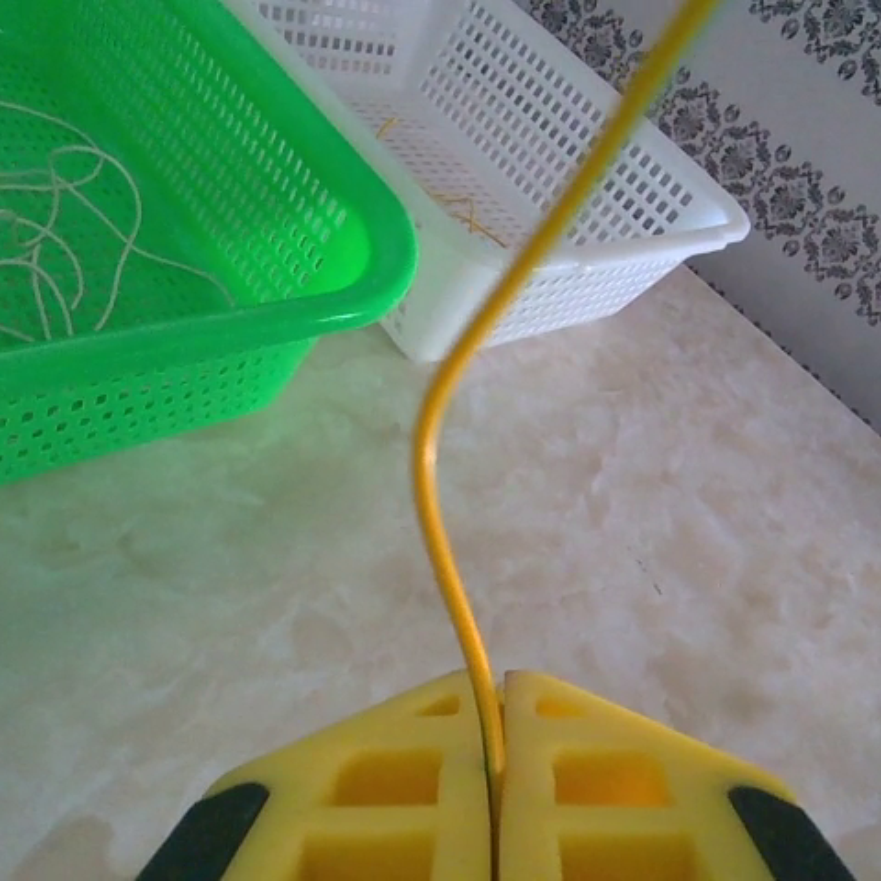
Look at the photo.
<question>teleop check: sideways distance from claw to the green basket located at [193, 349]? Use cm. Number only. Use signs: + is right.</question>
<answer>-8.9</answer>
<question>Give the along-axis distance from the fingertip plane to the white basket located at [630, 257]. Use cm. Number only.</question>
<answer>28.4</answer>
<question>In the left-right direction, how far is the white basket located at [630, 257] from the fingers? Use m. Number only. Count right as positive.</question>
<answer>+0.064</answer>
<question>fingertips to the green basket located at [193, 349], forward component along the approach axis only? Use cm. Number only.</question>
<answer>13.3</answer>
